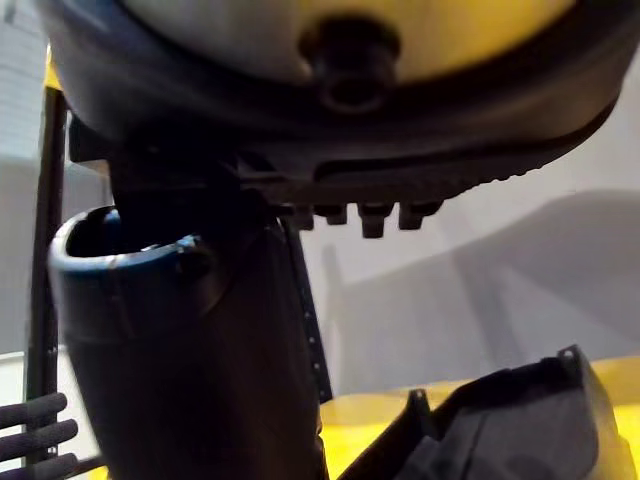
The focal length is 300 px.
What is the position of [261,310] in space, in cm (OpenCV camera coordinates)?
(-1.3, 1.4, 6.3)

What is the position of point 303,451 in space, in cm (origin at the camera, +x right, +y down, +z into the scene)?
(-0.5, 4.8, 7.1)

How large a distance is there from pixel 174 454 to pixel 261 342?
0.083ft

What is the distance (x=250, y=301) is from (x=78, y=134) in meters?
0.051

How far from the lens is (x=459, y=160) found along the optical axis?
0.205ft

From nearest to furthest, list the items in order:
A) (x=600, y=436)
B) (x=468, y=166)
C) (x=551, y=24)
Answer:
(x=551, y=24)
(x=468, y=166)
(x=600, y=436)

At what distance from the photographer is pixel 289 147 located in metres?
0.058

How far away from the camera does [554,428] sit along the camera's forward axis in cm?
11.6

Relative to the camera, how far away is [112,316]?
53 mm

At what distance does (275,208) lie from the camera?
0.080 m

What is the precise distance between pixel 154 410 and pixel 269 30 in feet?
0.218

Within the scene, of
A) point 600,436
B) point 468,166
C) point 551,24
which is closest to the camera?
point 551,24

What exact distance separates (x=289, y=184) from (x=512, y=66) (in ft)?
0.148

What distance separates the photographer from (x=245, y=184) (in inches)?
2.57

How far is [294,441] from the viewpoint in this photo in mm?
68

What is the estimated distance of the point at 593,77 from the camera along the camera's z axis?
0.159 feet

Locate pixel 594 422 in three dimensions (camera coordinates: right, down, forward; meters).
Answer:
(0.104, 0.069, 0.115)

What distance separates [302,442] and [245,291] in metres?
0.039

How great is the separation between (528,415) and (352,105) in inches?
5.35

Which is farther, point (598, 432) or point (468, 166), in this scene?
point (598, 432)

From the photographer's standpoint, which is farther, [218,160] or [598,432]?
[598,432]

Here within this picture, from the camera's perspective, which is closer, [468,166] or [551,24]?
[551,24]

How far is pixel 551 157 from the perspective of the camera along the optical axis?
0.063m
